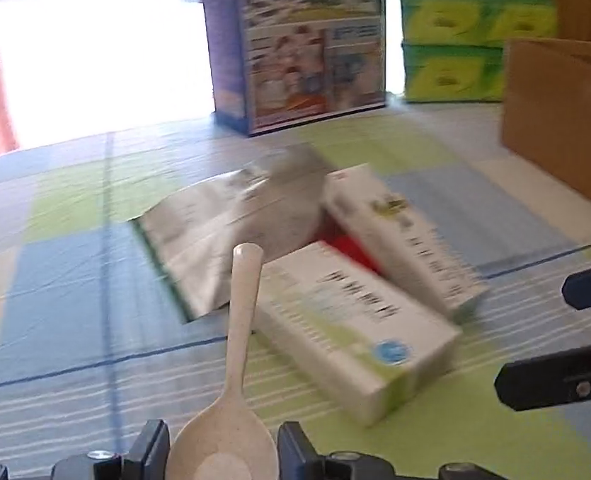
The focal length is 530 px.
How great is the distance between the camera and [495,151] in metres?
0.569

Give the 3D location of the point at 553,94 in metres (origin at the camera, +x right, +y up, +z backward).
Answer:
(0.263, 0.152, -0.477)

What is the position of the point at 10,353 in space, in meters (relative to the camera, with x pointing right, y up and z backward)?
(-0.177, -0.068, -0.290)

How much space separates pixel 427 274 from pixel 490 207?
177mm

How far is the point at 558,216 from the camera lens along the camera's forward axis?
437 mm

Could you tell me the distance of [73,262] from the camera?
14.92 inches

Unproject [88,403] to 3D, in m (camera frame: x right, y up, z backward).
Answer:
(-0.110, -0.087, -0.258)

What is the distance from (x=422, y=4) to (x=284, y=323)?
563 mm

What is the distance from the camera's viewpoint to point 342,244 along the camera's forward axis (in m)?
0.372

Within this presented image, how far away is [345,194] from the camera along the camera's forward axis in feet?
1.144

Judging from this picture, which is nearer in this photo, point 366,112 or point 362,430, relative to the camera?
point 362,430

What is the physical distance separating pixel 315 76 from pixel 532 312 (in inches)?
15.92

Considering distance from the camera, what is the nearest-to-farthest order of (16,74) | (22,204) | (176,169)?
(22,204) < (176,169) < (16,74)

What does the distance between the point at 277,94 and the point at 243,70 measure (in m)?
0.053

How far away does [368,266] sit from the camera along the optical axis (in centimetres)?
35.2

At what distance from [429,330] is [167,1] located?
5.949 ft

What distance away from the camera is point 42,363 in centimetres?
28.4

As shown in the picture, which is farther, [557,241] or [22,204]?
[22,204]

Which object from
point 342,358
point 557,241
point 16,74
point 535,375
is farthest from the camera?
point 16,74

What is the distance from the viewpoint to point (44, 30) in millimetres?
1392

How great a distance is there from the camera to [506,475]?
21.5cm

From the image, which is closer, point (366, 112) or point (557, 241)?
point (557, 241)

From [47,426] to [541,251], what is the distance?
367 millimetres
